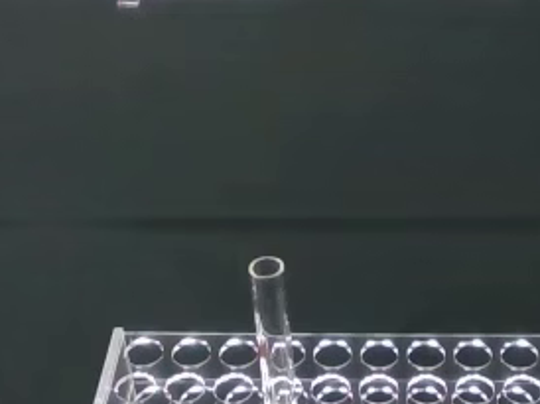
**Question:** What's the camera's distance to the test tube?
**Answer:** 57.5 centimetres

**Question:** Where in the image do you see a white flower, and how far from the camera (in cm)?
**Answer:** white flower not visible

